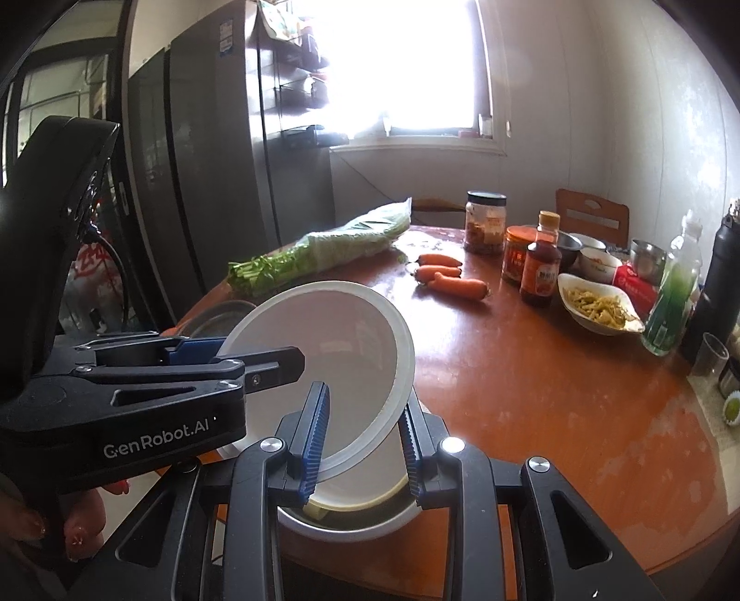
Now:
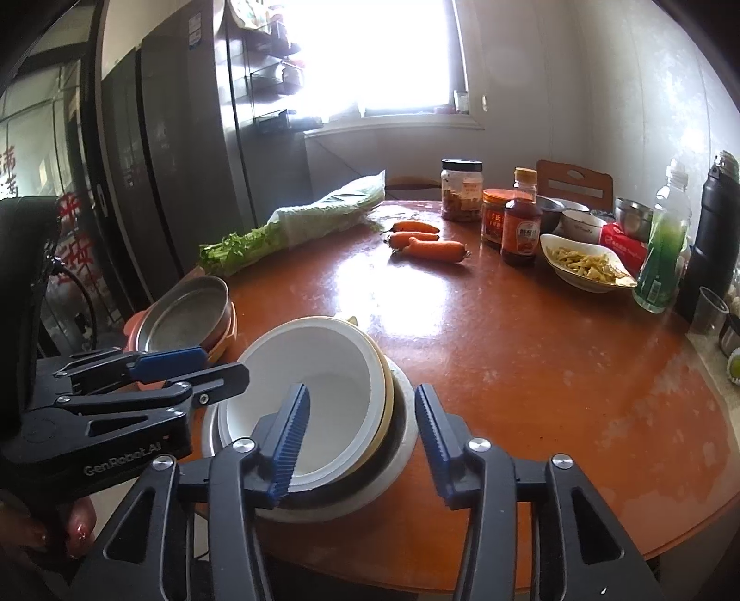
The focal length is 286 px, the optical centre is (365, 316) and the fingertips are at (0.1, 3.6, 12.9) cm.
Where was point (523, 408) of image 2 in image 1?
[530, 447]
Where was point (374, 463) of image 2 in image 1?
[396, 501]
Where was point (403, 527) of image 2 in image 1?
[417, 549]
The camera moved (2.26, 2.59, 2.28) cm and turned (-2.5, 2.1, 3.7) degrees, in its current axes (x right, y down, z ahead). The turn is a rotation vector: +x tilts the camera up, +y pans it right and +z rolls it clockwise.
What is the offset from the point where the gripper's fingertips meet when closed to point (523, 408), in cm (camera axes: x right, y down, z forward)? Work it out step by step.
Match in image 1: (530, 447)
Lens distortion: too large to triangulate
Depth ≈ 20.1 cm
Right of the camera ≈ 13.0 cm
Down from the camera ≈ 7.6 cm
Offset = (right, down, depth) − fingertips = (13.0, 7.6, 20.1) − (0.1, 3.6, 12.9) = (12.9, 4.0, 7.2) cm
Between the fingers? no
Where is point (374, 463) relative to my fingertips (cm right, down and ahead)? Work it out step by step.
Match in image 1: (396, 501)
Lens distortion: too large to triangulate
Depth ≈ 14.3 cm
Right of the camera ≈ 0.5 cm
Down from the camera ≈ 8.1 cm
Offset = (right, down, depth) − fingertips = (0.5, 8.1, 14.3) − (0.1, 3.6, 12.9) = (0.4, 4.5, 1.4) cm
Between the fingers? no
